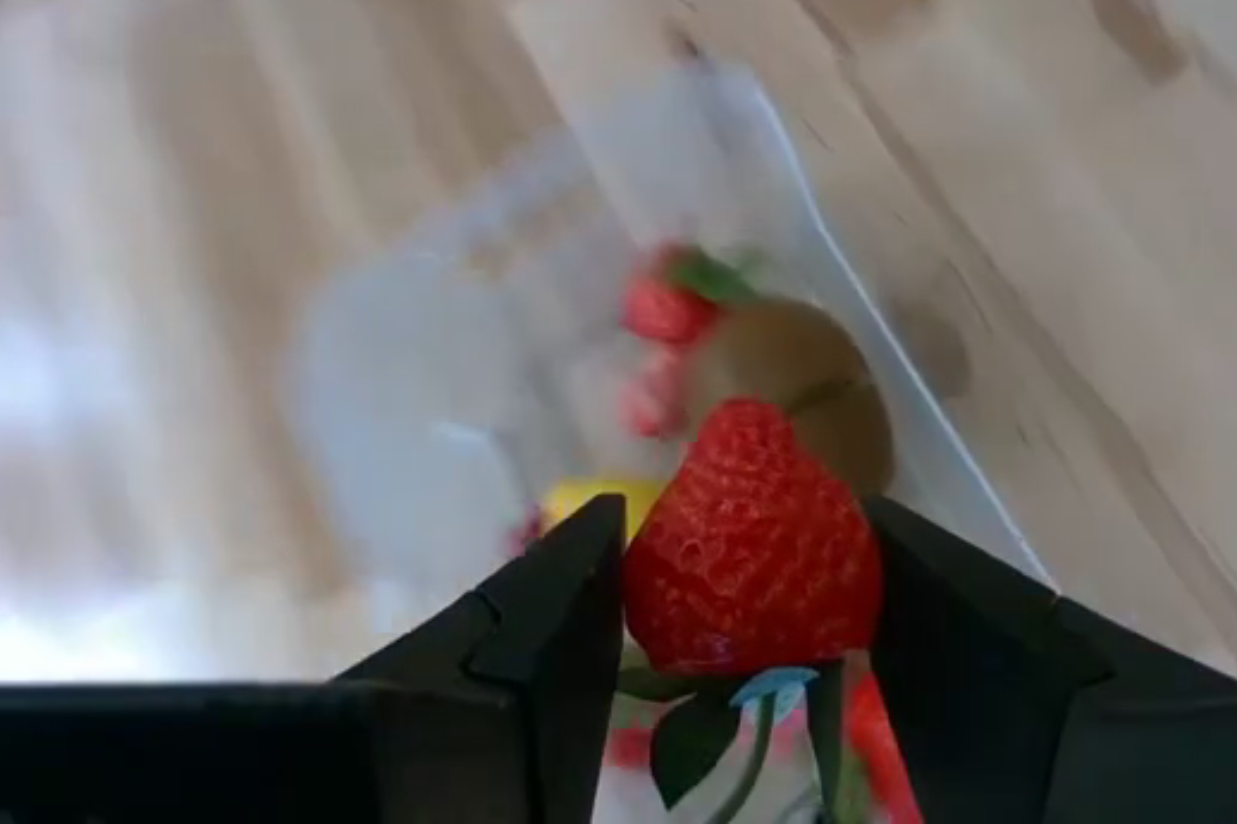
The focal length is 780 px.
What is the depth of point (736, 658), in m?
0.086
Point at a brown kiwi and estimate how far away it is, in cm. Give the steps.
Position in the image: (777, 357)
Opposite edges: (704, 339), (888, 424)
Size in pixels = √((888 − 704)² + (424 − 339)²) = 203 px
Actual size ≈ 5.3 cm
Distance from the camera = focal length × actual size ÷ size in pixels = 780 × 5.3 ÷ 203 = 20.4 cm
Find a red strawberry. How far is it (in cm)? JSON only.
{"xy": [751, 569], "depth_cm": 8.7}
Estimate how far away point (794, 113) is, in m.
0.258
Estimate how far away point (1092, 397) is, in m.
0.222
